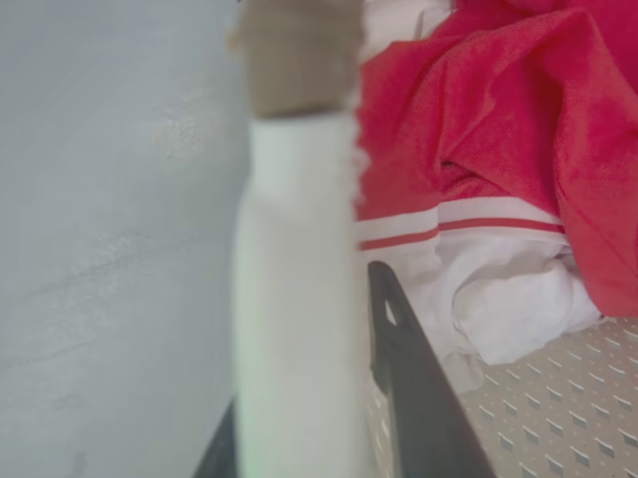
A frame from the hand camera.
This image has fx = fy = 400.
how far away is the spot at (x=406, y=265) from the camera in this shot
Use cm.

16.7 cm

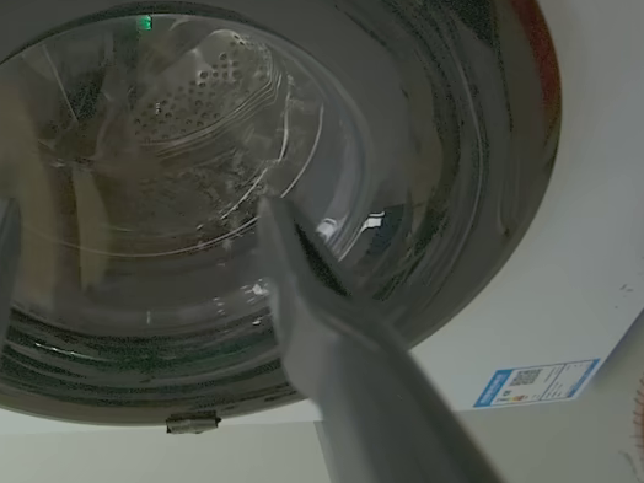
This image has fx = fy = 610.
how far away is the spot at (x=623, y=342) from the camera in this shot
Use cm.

73.2 cm

